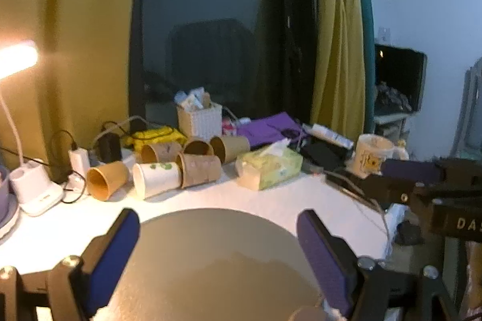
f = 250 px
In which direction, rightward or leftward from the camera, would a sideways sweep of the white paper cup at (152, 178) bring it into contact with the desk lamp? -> leftward
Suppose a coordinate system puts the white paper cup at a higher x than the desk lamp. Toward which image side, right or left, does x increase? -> right
